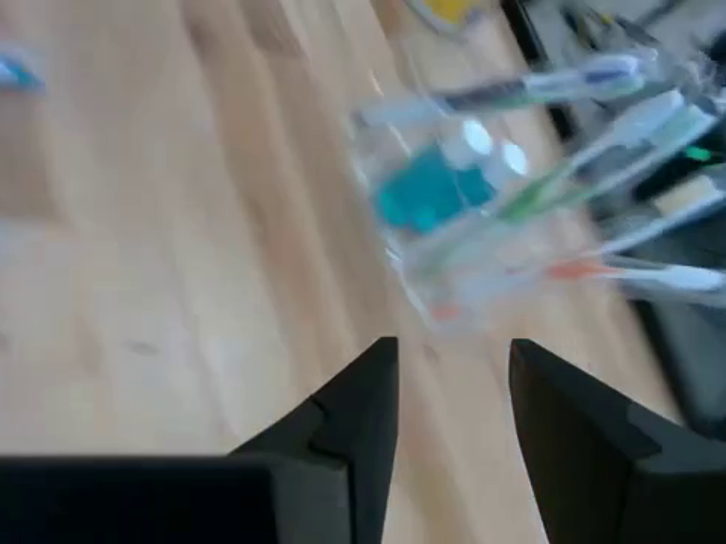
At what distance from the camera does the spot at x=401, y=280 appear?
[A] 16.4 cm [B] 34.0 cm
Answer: [B] 34.0 cm
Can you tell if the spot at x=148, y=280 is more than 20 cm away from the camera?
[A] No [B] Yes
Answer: [B] Yes
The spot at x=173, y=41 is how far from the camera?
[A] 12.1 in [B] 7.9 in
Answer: [A] 12.1 in
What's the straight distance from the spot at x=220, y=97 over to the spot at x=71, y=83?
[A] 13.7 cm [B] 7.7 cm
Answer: [B] 7.7 cm
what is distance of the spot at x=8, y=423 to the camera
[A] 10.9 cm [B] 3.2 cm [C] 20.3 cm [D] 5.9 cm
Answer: [C] 20.3 cm
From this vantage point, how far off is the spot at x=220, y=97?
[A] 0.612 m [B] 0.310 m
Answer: [B] 0.310 m
